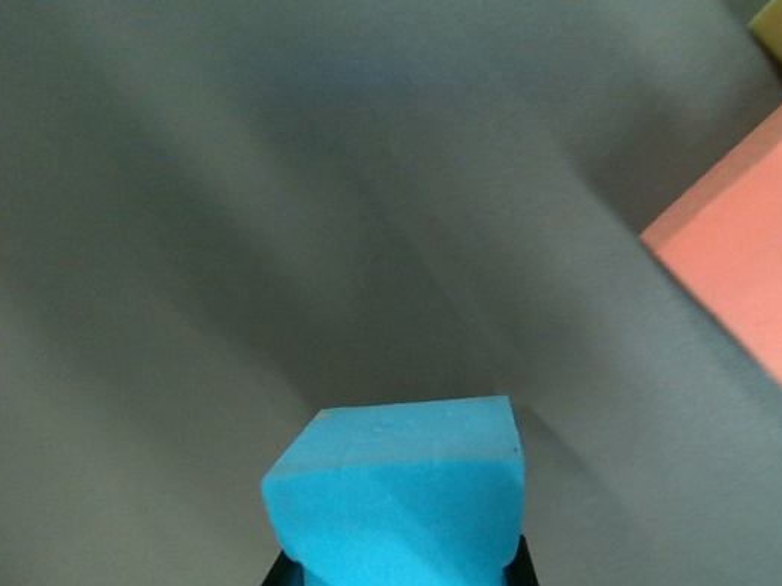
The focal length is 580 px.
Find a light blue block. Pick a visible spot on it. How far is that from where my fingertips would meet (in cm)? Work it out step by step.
Where the fingertips would meet: at (407, 561), depth ≈ 16.4 cm
Light blue block: at (393, 501), depth ≈ 13.3 cm
Forward = object depth − fingertip depth = 13.3 − 16.4 = -3.1 cm
Right of the fingertips ≈ -0.1 cm
Down from the fingertips ≈ -2.5 cm
Distance = √(forward² + right² + down²) = √((-3.1)² + (-0.1)² + (-2.5)²) = 4.0 cm
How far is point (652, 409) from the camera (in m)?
0.19
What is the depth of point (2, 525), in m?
0.28
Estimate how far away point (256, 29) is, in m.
0.19
